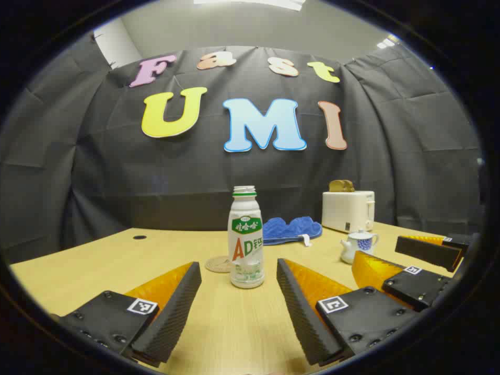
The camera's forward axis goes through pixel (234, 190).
Using a camera-centered coordinate system with x right, y down, z forward, where is the white bottle, in cm?
1.6, 5.2, 24.5
